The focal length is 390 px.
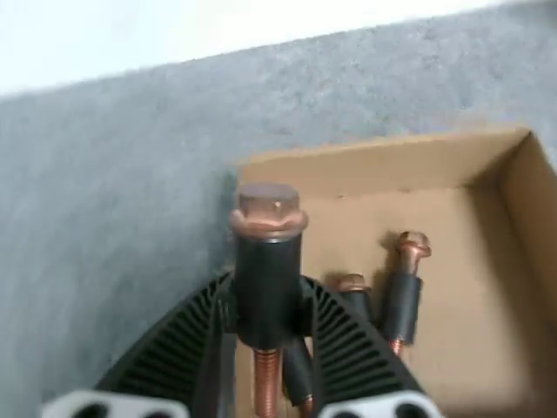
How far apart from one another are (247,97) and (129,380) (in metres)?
0.260

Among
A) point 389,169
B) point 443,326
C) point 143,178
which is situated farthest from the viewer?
point 143,178

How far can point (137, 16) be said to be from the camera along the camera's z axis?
0.295m

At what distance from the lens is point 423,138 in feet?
0.668

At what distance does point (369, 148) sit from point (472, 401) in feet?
0.429

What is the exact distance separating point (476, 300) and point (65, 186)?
28.4 cm

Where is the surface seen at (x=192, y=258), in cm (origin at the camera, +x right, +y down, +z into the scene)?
(-6.0, 3.1, 24.6)

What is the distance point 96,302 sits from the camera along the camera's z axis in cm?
24.2

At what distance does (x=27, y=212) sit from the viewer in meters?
0.287

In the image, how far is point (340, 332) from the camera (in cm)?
9.9

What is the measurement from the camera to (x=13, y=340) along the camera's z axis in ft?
0.785

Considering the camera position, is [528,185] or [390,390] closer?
[390,390]

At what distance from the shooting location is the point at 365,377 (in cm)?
8.3

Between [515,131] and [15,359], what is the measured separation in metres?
0.309

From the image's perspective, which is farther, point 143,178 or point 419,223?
point 143,178

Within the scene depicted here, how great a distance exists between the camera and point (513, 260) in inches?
8.36

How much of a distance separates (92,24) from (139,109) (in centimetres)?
6.8

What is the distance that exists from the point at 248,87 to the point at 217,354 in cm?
25.5

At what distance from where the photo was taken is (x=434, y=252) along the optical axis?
0.222 meters

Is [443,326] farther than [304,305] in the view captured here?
Yes

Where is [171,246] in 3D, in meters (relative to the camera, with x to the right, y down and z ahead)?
(-0.076, 0.024, 0.253)

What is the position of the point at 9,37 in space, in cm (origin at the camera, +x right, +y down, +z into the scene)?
(-21.1, -13.0, 29.3)

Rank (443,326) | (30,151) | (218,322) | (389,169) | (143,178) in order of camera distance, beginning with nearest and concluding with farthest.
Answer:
(218,322)
(443,326)
(389,169)
(143,178)
(30,151)
